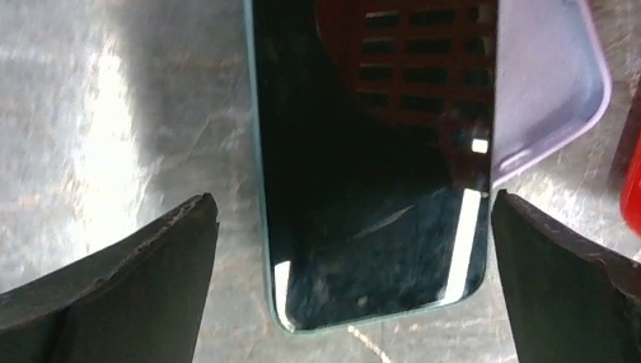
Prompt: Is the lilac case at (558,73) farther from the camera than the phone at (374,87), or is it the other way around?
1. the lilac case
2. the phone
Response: 1

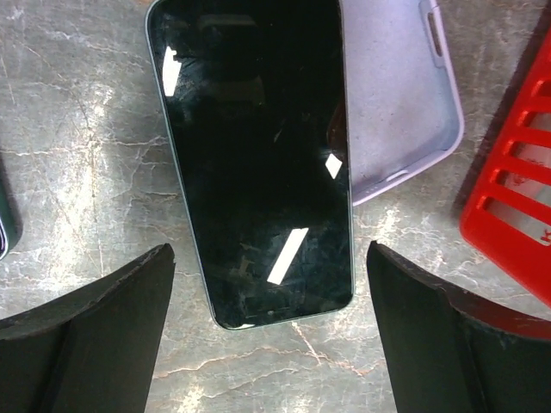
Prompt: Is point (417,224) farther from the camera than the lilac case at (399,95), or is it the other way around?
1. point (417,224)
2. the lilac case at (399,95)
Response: 1

